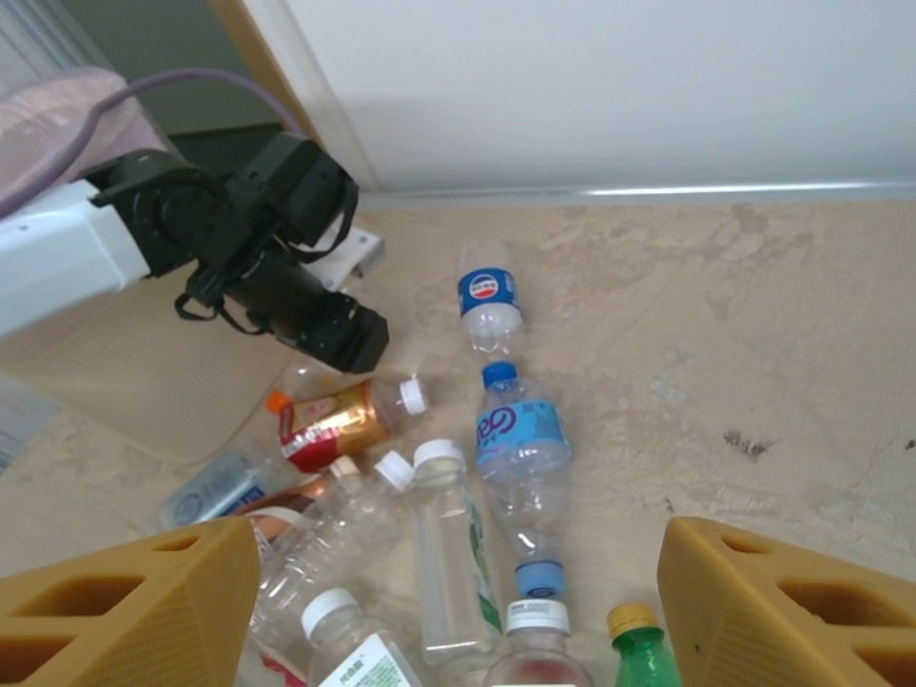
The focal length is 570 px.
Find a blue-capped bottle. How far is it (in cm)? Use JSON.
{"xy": [523, 447], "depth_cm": 41.7}
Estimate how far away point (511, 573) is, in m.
0.411
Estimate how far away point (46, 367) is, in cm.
44.3
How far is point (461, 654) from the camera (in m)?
0.341
